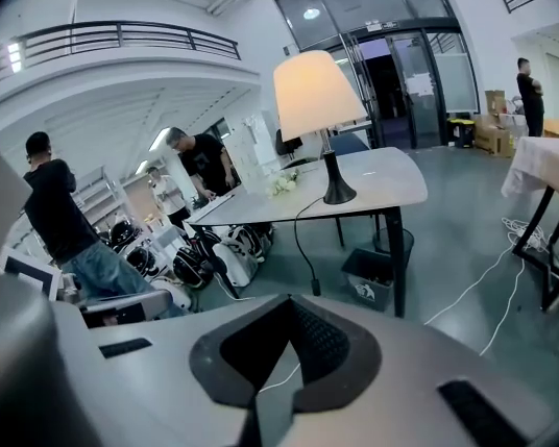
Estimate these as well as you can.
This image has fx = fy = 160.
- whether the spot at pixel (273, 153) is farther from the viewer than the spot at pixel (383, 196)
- yes
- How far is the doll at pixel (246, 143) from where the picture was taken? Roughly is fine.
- I can't answer that: there isn't a doll in the photo.
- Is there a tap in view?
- no
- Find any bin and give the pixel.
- (374, 269)
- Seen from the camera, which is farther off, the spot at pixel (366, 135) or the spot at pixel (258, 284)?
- The spot at pixel (366, 135), by depth.
